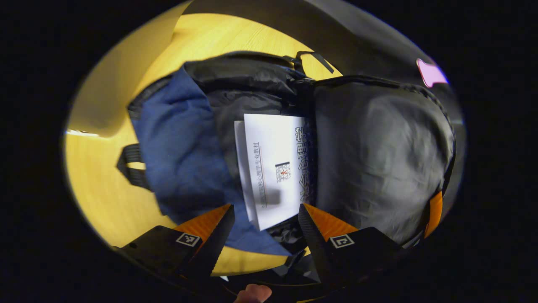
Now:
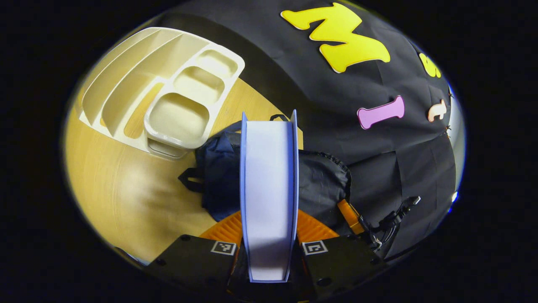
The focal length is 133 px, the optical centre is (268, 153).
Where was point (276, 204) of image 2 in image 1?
moved
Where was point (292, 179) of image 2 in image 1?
moved
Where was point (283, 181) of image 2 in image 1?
moved
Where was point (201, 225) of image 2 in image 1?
hidden
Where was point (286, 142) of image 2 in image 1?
moved
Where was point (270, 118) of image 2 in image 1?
[296, 53]
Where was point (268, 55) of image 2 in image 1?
out of view
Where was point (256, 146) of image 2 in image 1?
moved
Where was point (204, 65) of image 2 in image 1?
out of view
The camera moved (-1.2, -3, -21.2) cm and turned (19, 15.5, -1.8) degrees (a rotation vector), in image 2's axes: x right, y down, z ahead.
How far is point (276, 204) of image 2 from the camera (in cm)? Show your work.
In image 1: it moved, so can't triangulate
Depth ≈ 9.3 cm
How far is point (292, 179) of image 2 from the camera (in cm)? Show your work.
In image 1: it moved, so can't triangulate
Depth ≈ 9.7 cm
